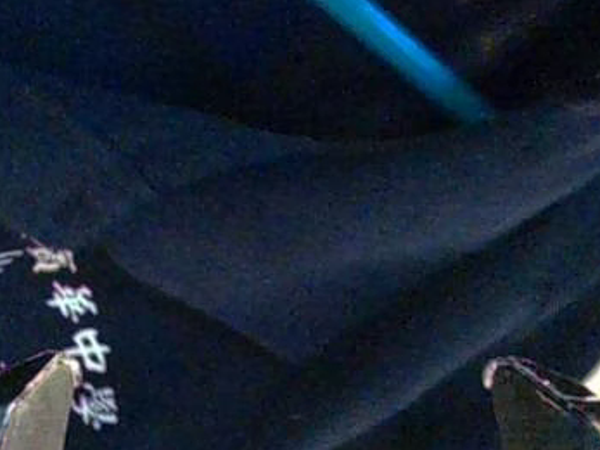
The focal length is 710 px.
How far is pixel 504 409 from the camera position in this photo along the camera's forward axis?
0.360 feet

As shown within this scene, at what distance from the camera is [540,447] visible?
0.097 m

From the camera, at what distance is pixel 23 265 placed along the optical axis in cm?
22.2

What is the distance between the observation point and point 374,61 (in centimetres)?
14.2

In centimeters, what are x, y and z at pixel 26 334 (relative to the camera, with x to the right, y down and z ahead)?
(-9.5, 3.8, 23.4)

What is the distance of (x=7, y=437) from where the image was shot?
0.077m

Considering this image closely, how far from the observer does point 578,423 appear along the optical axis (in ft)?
0.290

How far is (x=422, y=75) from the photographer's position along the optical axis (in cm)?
14.2

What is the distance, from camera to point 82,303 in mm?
224

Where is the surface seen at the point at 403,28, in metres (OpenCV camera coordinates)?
(0.019, -0.037, 0.140)

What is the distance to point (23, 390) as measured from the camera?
0.281 ft
